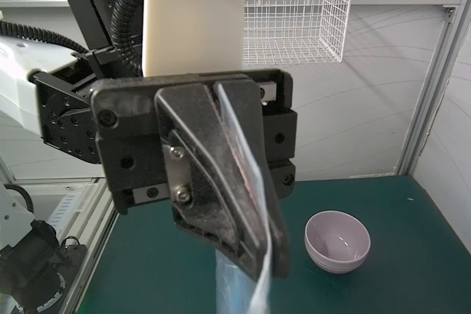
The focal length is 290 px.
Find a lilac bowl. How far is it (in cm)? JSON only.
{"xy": [338, 240], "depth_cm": 58.2}
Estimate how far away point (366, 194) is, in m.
0.724
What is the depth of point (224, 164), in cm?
9.4
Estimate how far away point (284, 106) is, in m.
0.153
